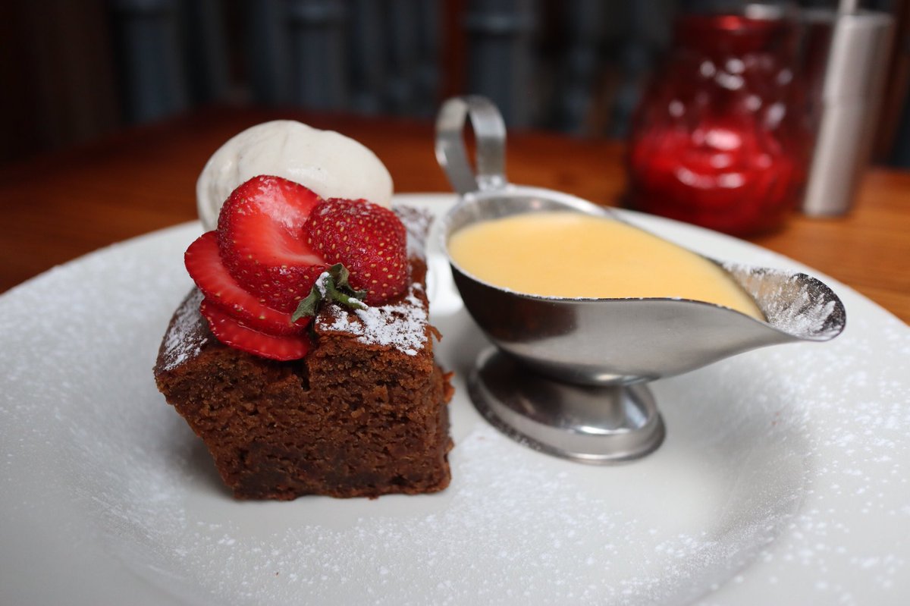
The chocolate sponge cake at pixel (318, 400) has a width of 0.07 meters.
Measured across, the silver gravy boat at pixel (596, 340) comes to 0.07 meters.
The real-world distance between the sliced strawberry at pixel (270, 241) and the scoop of vanilla ice cream at pixel (292, 164) is approximately 0.03 meters.
Along its longest axis, the scoop of vanilla ice cream at pixel (292, 164) measures 0.05 meters.
The distance from the whole strawberry at pixel (362, 245) to the silver gravy boat at pixel (596, 340) is 0.07 meters.
The length of the whole strawberry at pixel (362, 245) is about 0.03 meters.
The sliced strawberry at pixel (270, 241) appears at a camera distance of 0.26 meters.
